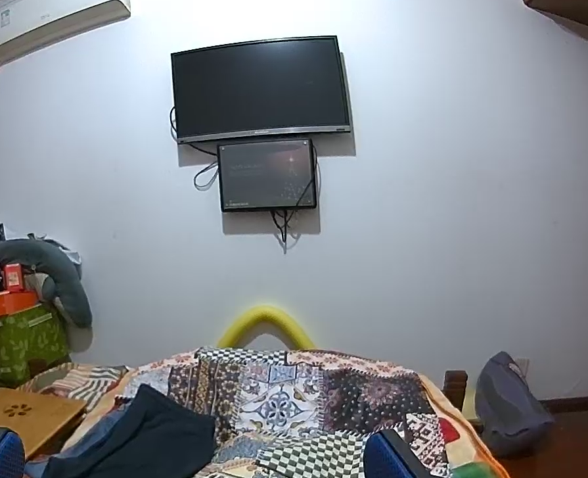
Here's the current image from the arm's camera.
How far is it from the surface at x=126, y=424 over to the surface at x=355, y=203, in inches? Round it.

50 inches

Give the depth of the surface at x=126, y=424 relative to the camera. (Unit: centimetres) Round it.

66 centimetres

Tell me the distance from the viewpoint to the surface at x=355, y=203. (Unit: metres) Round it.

1.69 metres

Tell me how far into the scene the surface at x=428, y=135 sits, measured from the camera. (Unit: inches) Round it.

65 inches

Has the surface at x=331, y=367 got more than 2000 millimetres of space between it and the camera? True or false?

false

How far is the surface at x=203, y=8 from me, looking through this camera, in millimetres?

1646 millimetres

